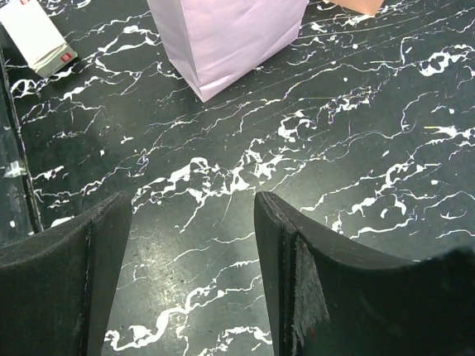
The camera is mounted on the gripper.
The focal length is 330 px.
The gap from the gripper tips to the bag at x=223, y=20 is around 18.0 cm.
